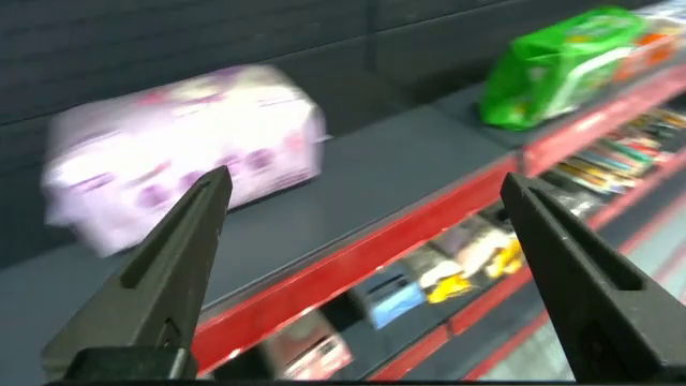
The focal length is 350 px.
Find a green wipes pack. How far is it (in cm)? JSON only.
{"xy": [563, 59], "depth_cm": 36.9}
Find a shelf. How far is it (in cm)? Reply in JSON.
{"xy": [354, 220], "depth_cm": 34.4}
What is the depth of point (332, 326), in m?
0.71
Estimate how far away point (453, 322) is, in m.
0.72
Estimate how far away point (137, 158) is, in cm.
29.0
